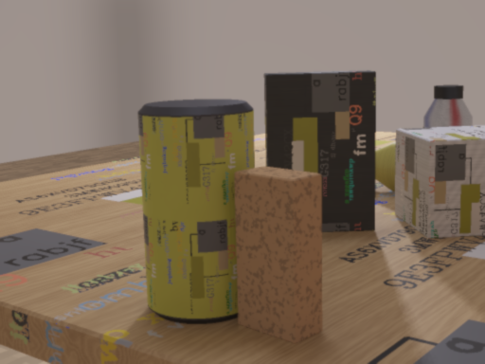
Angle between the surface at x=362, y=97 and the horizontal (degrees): 90°
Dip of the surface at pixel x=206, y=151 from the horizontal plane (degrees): 90°
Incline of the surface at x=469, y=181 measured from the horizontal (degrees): 90°
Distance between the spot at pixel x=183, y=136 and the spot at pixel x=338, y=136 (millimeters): 231 millimeters
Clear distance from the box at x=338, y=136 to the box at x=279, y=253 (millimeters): 184 millimeters
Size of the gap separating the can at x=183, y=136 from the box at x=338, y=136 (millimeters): 141 millimeters
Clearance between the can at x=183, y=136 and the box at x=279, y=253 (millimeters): 5 millimeters
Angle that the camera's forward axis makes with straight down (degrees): 80°
